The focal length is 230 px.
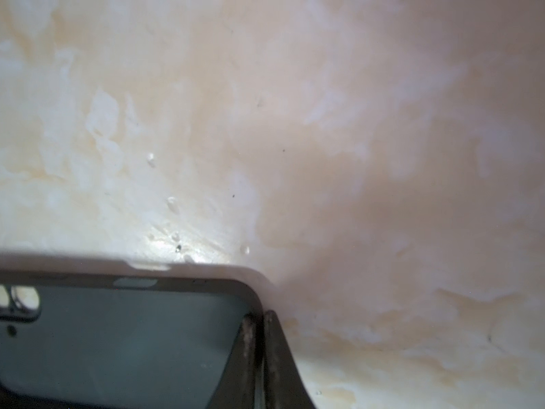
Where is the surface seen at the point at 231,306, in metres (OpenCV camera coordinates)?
(-0.017, 0.038, 0.093)

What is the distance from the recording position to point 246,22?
7.7cm

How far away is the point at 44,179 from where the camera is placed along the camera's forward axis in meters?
0.095

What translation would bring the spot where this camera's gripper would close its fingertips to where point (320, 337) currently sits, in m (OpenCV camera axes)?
(0.027, 0.005, 0.002)

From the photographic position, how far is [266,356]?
0.231 ft

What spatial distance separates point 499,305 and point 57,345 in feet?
0.619

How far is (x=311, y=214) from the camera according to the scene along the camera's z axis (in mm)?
88

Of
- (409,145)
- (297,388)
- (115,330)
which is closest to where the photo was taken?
(297,388)

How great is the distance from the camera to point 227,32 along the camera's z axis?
0.078m

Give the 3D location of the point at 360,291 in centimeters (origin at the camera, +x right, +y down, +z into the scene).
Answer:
(3.4, 3.1, 9.3)

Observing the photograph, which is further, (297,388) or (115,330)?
(115,330)

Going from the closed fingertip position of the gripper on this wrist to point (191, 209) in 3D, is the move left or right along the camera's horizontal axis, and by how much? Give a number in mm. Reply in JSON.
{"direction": "left", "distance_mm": 26}

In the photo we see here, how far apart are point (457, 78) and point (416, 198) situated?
0.124 ft

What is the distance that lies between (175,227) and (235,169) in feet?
0.113

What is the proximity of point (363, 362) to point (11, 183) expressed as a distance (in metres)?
0.170

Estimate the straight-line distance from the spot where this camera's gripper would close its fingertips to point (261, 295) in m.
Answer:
0.011

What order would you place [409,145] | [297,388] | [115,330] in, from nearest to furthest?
1. [297,388]
2. [409,145]
3. [115,330]

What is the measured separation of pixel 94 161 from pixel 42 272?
0.196 feet

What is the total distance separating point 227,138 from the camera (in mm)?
85

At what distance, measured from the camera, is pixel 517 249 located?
0.085 m

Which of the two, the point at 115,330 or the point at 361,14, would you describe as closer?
the point at 361,14

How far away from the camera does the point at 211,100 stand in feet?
0.273

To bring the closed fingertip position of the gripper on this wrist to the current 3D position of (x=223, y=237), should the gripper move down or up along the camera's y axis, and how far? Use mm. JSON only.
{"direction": "up", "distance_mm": 34}

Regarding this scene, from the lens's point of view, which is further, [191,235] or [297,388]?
[191,235]

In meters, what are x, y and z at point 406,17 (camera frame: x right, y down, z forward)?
(0.043, -0.056, 0.074)

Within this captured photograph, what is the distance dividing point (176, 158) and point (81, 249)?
6.2cm

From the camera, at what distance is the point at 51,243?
10.0cm
